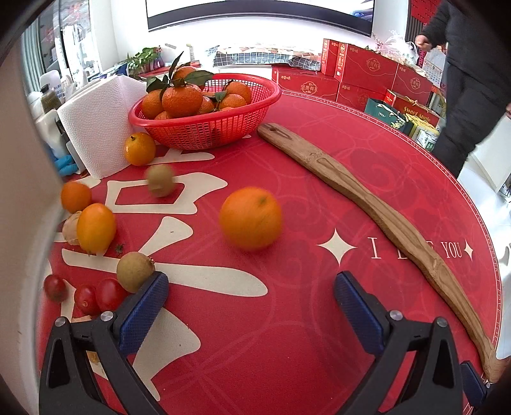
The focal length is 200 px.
Operator: If the orange near (251,215) were pushed toward the right edge of the photo, would it get horizontally farther from the white paper roll?
Options: yes | no
Robot: yes
Operator: A point one quarter of the way from the white paper roll toward the orange near (251,215) lies on which side of the white paper roll, right or left?
Options: right | left
Robot: right
